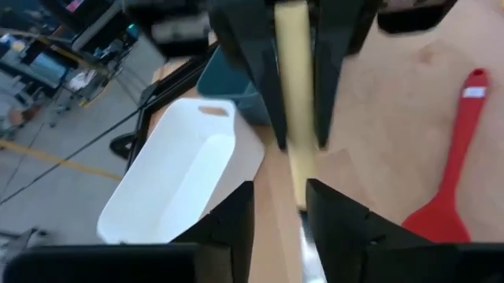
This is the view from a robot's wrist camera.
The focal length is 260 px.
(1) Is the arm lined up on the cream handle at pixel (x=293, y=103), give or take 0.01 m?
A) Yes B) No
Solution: B) No
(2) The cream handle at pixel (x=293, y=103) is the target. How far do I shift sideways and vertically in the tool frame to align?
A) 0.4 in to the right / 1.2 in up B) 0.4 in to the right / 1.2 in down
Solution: A) 0.4 in to the right / 1.2 in up
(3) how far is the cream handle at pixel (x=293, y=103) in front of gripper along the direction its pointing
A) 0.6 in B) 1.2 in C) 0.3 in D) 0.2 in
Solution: B) 1.2 in
